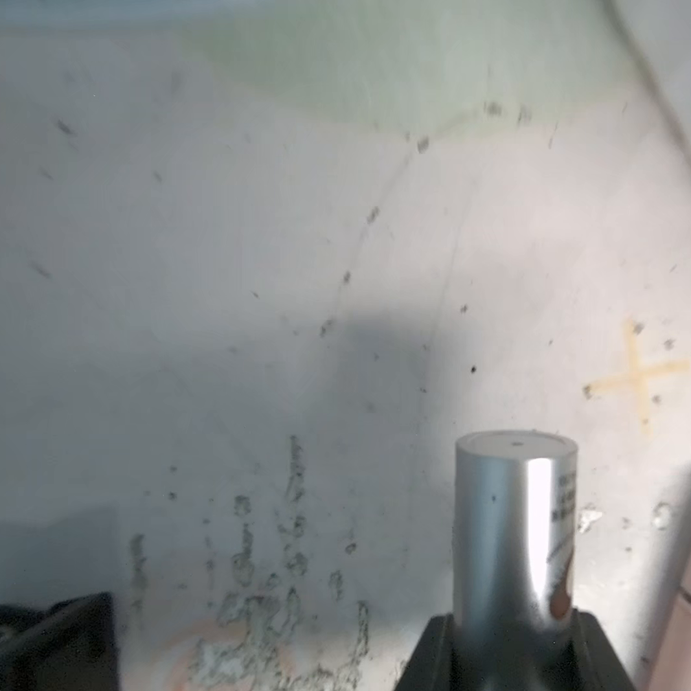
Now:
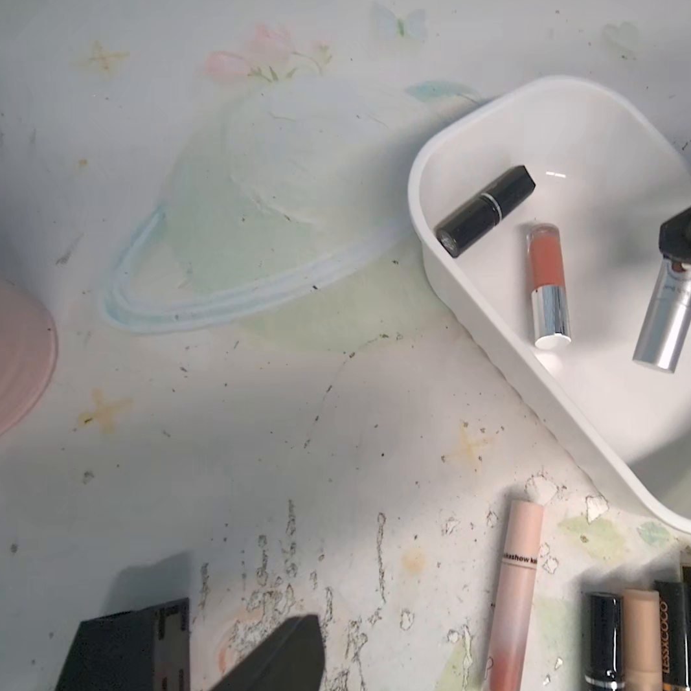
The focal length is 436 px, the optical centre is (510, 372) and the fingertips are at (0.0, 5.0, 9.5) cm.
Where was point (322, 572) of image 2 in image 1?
[351, 574]
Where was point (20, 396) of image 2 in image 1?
out of view
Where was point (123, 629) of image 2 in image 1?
out of view
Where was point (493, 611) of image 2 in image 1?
[648, 673]
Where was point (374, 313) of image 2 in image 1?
[475, 49]
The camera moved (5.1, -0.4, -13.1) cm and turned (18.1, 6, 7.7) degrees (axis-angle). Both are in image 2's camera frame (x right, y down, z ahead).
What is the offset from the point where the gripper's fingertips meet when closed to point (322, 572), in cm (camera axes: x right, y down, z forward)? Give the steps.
Match in image 1: (351, 574)
Lens distortion: small
With the camera's turn undone = (351, 574) rotated by (-18.1, -6, -7.7) degrees = (296, 828)
Disparity in y = 828 - 572 = 256 px
Pixels from centre = 828 - 372 = 456 px
Depth = (focal length * move down - pixels from centre * move ahead) / disparity = (436 * (-0.4) - 456 * (-13.1)) / 256 = (-174.4 - (-5973.6)) / 256 = 5799.2 / 256 = 22.7 cm
Right of the camera: about -9.8 cm
Down from the camera: about 9.7 cm
From the fingertips = (right, down, depth) - fingertips = (-9.8, 9.7, 22.7) - (0.0, 5.0, 9.5) = (-9.8, 4.7, 13.2) cm
Between the fingers? no
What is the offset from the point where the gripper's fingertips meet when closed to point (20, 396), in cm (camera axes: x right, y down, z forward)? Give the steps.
Match in image 1: out of view, so can't triangulate
Depth: about 20.8 cm
Right of the camera: about -23.4 cm
Down from the camera: about 0.9 cm
From the fingertips = (right, down, depth) - fingertips = (-23.4, 0.9, 20.8) - (0.0, 5.0, 9.5) = (-23.4, -4.1, 11.3) cm
Between the fingers? no
